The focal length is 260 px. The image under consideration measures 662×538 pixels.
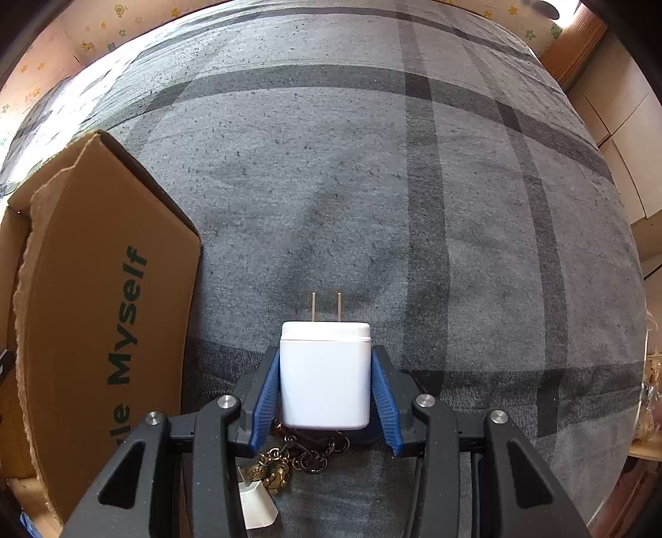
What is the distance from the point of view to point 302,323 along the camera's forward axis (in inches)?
4.42

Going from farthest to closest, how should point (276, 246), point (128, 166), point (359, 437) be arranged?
point (276, 246) > point (359, 437) > point (128, 166)

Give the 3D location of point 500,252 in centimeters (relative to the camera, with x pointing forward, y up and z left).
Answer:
(15.0, 2.5, -12.4)

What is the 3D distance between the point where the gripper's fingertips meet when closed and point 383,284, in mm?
54

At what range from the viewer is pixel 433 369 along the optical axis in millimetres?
136

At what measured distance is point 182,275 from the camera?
5.46 inches

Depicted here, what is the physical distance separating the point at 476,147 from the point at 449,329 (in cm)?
16.5

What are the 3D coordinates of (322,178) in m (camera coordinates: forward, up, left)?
(0.168, 0.076, 0.003)

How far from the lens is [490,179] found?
165 mm

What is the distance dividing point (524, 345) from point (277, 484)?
0.188 m

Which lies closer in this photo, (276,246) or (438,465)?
(438,465)

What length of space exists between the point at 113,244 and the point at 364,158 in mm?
169

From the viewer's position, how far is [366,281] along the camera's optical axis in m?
0.151

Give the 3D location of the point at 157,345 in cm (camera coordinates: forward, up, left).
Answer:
(11.5, -3.2, 9.3)

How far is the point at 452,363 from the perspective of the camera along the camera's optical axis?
13.5 cm

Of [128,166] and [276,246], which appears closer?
[128,166]

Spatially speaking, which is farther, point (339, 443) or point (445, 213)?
point (445, 213)

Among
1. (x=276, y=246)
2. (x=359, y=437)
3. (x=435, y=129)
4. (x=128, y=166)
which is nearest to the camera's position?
(x=128, y=166)

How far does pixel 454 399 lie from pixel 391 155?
176mm

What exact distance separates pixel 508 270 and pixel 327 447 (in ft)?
0.553

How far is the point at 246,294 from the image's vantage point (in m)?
0.153

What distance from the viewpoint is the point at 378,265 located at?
6.00 inches

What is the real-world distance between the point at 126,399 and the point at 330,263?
0.456 feet

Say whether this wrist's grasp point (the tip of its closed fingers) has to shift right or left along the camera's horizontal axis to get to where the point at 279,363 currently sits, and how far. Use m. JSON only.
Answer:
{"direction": "left", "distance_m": 0.023}

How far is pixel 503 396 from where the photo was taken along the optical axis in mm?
127

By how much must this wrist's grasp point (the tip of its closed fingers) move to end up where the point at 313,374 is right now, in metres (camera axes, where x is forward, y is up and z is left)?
(-0.024, -0.001, 0.007)

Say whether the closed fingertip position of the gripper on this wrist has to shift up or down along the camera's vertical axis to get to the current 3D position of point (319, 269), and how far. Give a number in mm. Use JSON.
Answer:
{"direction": "up", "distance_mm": 47}
